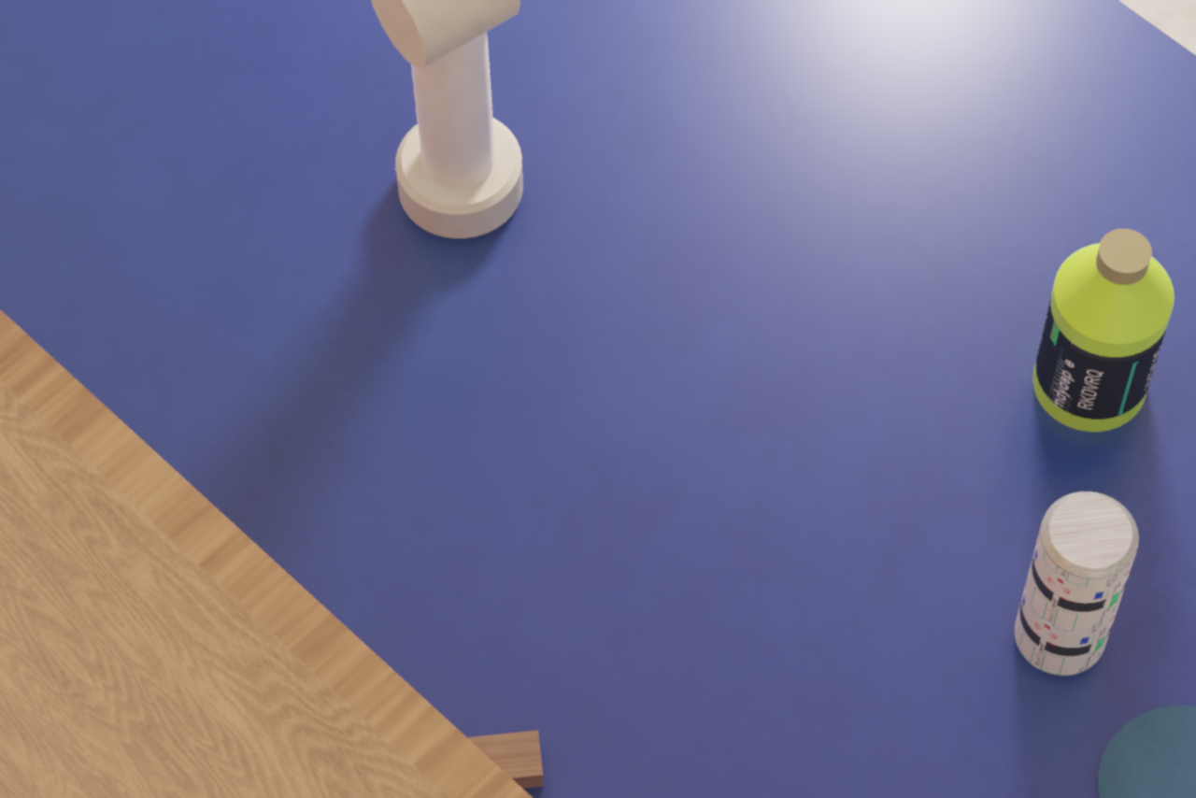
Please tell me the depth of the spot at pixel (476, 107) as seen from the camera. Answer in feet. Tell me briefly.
About 5.8 feet.

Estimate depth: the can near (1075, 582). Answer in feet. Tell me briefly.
5.2 feet or so.

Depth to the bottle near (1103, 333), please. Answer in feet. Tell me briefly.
I'd say 5.5 feet.

